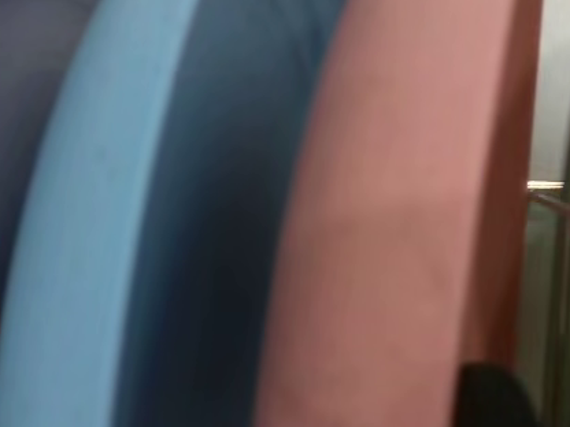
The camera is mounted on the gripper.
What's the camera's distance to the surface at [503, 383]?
11.4 centimeters
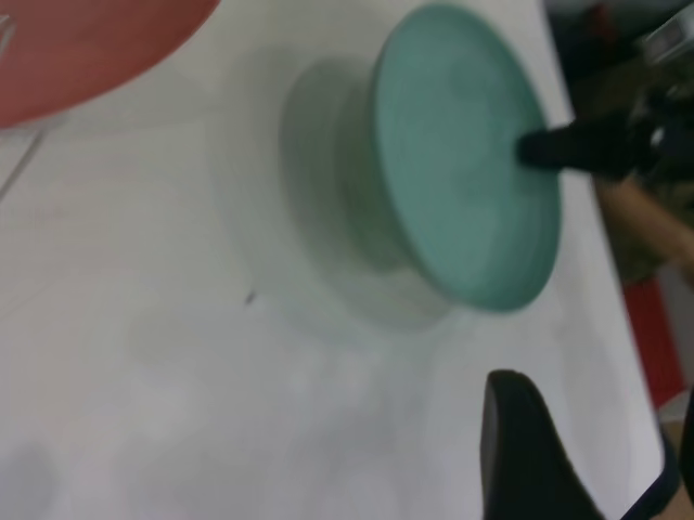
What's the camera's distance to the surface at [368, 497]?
39.2 centimeters
